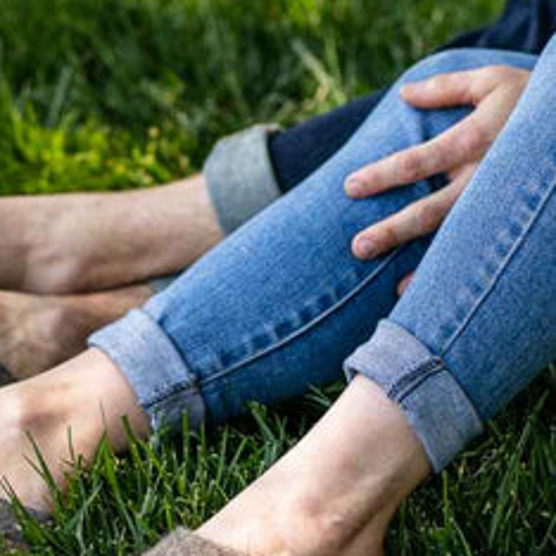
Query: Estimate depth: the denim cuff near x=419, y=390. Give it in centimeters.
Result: Its depth is about 140.5 cm.
